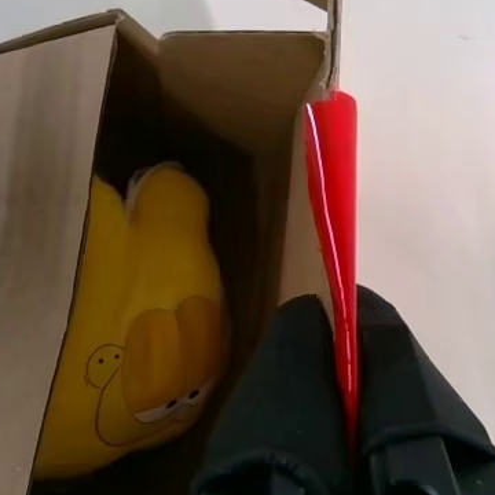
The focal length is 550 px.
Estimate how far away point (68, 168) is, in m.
0.14
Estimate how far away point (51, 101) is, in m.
0.15
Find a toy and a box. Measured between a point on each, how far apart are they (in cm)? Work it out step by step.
Toy: at (140, 365), depth ≈ 16.0 cm
Box: at (85, 94), depth ≈ 14.5 cm
Difference in the image plane ≈ 7.6 cm
Depth difference = 16.0 - 14.5 = 1.5 cm
Total distance = √(difference in the image plane² + depth difference²) = √(7.6² + 1.5²) = 7.7 cm
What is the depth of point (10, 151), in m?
0.15
